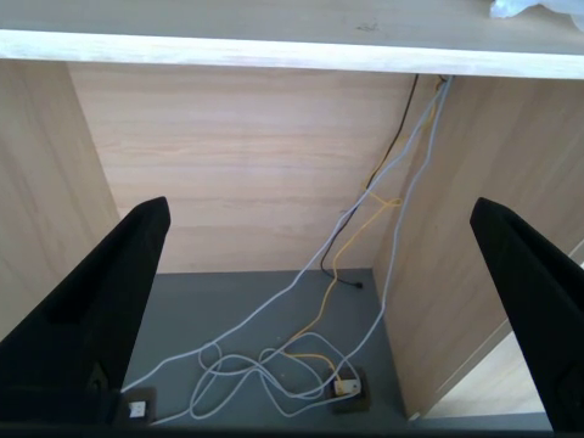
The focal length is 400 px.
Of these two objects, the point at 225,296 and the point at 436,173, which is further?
the point at 225,296

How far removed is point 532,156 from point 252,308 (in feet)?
2.652

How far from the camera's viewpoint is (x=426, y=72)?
257mm

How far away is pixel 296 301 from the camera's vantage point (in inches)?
46.48

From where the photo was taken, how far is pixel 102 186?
0.918 metres

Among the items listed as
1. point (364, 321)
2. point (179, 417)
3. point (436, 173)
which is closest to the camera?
point (436, 173)

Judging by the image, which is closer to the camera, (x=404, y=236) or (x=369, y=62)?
(x=369, y=62)

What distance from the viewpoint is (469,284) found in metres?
0.746

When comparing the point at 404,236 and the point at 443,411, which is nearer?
the point at 443,411

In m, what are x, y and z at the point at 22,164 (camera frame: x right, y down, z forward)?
(-0.386, -0.077, 0.592)

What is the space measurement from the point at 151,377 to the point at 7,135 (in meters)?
0.700

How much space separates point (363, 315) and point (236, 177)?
1.773ft

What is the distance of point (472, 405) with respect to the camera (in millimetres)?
886

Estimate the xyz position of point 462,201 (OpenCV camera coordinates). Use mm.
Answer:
(322, -32, 764)

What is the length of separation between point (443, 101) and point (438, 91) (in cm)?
2.6

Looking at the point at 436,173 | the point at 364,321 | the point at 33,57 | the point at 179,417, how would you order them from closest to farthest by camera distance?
1. the point at 33,57
2. the point at 436,173
3. the point at 179,417
4. the point at 364,321

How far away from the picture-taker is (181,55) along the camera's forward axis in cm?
24.0

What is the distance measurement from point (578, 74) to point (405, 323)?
33.19 inches

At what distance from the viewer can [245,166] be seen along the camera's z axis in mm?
950

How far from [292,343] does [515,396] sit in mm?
532

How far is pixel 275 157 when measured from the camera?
0.938 meters

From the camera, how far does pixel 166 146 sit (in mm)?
897

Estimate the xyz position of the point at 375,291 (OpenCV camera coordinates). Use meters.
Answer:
(0.252, 0.219, 1.216)
